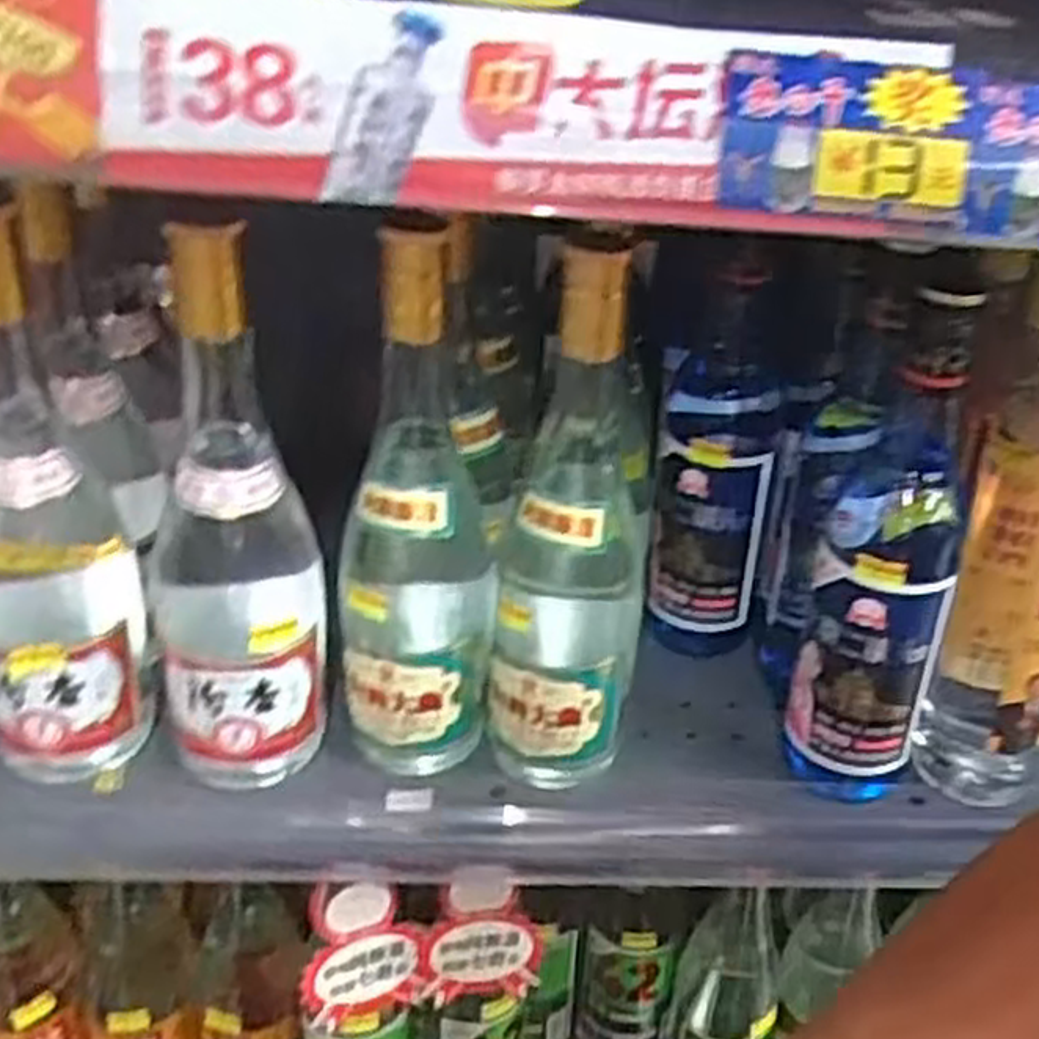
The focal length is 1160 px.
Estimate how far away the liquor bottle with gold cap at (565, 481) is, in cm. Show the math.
Edges: (599, 229), (554, 791)
True size ≈ 25.9 cm
Size in the image = √((599 - 554)² + (791 - 229)²) = 564 px
Depth = focal length · true size / size in the image = 1160 · 25.9 / 564 = 53.3 cm
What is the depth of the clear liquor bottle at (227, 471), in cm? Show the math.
Edges: (238, 221), (238, 791)
True size ≈ 24.9 cm
Size in the image = 791 - 221 = 570 px
Depth = focal length · true size / size in the image = 1160 · 24.9 / 570 = 50.7 cm
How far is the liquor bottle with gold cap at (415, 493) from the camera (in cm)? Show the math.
Edges: (415, 215), (415, 777)
True size ≈ 25.8 cm
Size in the image = 777 - 215 = 562 px
Depth = focal length · true size / size in the image = 1160 · 25.8 / 562 = 53.3 cm
